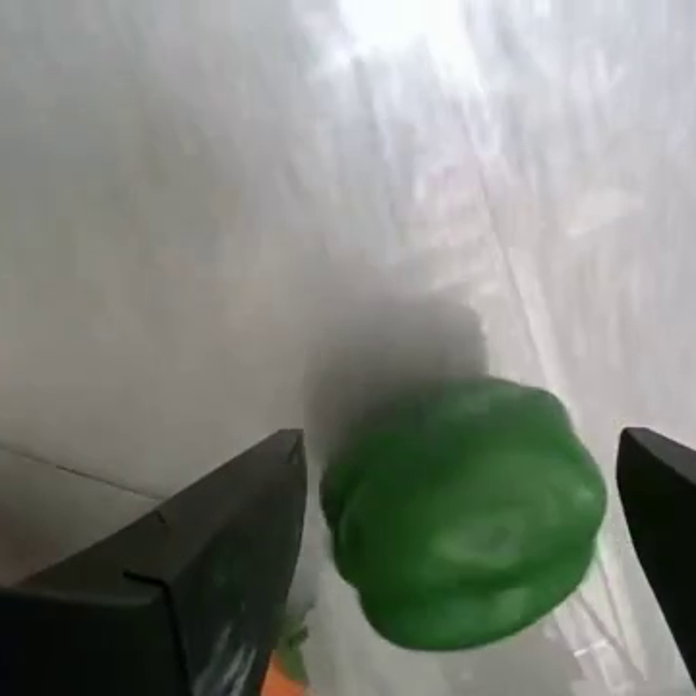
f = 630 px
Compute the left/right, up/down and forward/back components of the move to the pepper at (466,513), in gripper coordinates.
6 mm to the right / 38 mm down / 38 mm forward
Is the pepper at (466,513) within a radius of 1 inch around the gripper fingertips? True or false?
false
